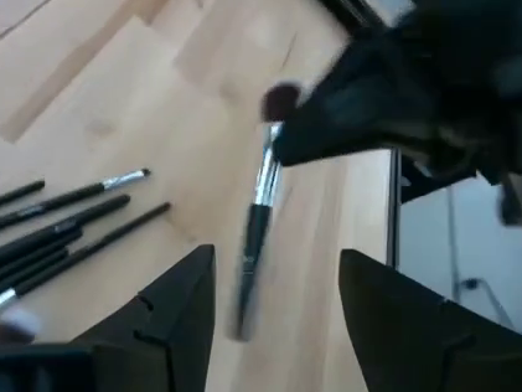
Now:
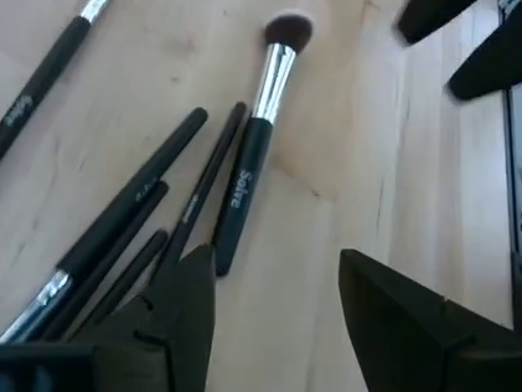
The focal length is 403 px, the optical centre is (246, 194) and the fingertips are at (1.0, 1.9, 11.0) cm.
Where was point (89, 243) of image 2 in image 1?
[10, 248]
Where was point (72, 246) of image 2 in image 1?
out of view
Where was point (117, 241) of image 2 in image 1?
[31, 253]
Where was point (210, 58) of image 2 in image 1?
[121, 139]
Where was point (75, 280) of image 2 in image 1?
out of view
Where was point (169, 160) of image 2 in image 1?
[89, 217]
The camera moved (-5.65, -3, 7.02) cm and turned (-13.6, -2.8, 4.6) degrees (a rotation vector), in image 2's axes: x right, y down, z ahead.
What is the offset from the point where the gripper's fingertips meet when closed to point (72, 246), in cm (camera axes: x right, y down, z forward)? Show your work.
Same point in image 1: out of view, so can't triangulate
Depth by eye ≈ 12.7 cm
Right of the camera = (x - centre x) · depth / focal length = (72 - 246) · 12.7 / 403 = -5.5 cm
Down from the camera = (y - centre y) · depth / focal length = (246 - 194) · 12.7 / 403 = 1.6 cm
From the fingertips = (right, down, depth) - fingertips = (-5.5, 1.6, 12.7) - (1.0, 1.9, 11.0) = (-6.5, -0.3, 1.7) cm
Would closing now pinch that exact spot? no
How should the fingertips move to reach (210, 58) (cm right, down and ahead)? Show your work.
Same point in image 1: (121, 139)
Lens distortion: small
Without the rotation = (121, 139) rotated by (13.6, 2.8, -4.6) degrees = (127, 48)
Shift in x = 127 - 210 = -83 px
Pixels from centre = 127 - 246 = -119 px
Depth = (focal length · move right - pixels from centre · move ahead) / shift = (403 · (-5.65) - (-119) · 7.02) / (-83) = (-2276.95 - (-835.38)) / (-83) = -1441.57 / (-83) = 17.4 cm
Right of the camera = (x - centre x) · depth / focal length = (210 - 246) · 17.4 / 403 = -1.6 cm
Down from the camera = (y - centre y) · depth / focal length = (58 - 194) · 17.4 / 403 = -5.9 cm
From the fingertips = (right, down, depth) - fingertips = (-1.6, -5.9, 17.4) - (1.0, 1.9, 11.0) = (-2.6, -7.8, 6.4) cm
Would closing now pinch that exact spot? no
